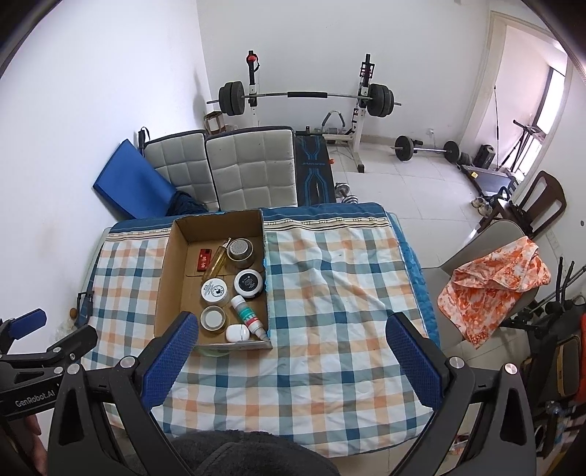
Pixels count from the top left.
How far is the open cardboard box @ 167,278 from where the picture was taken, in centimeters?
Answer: around 53.2 cm
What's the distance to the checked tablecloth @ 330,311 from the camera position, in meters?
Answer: around 0.576 m
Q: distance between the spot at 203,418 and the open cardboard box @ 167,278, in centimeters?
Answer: around 37.8 cm
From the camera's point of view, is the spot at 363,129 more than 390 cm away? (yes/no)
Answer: no
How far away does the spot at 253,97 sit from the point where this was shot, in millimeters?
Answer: around 1754 mm
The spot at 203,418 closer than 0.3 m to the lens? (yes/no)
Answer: no
